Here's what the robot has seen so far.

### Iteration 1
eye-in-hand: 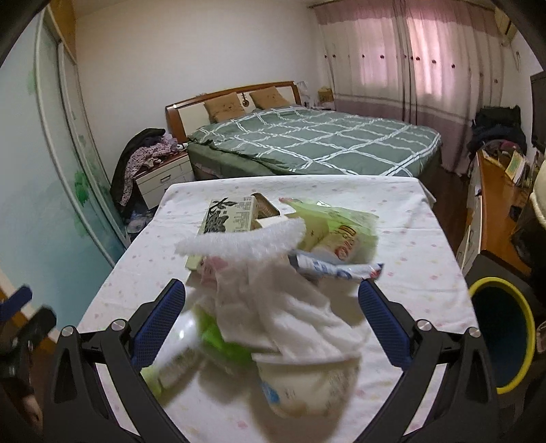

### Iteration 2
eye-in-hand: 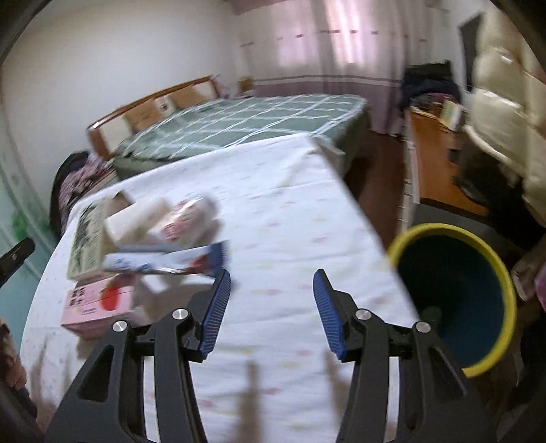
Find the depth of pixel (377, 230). Around 4.1 ft.
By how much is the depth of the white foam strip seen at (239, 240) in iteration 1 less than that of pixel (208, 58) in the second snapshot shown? 6.9 ft.
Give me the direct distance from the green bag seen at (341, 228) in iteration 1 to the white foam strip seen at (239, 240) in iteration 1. Around 0.5 ft.
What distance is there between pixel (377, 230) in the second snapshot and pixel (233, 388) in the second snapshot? Around 4.4 ft.
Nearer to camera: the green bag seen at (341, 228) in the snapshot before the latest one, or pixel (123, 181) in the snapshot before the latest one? The green bag seen at (341, 228) in the snapshot before the latest one.
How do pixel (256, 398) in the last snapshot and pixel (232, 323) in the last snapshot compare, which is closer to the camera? Pixel (256, 398) in the last snapshot.
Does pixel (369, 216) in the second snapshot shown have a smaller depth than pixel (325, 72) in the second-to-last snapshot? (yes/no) Yes.
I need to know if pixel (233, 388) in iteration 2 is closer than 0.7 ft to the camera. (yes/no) Yes.
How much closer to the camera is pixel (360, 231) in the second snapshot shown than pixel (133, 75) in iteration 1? 4.1 ft.
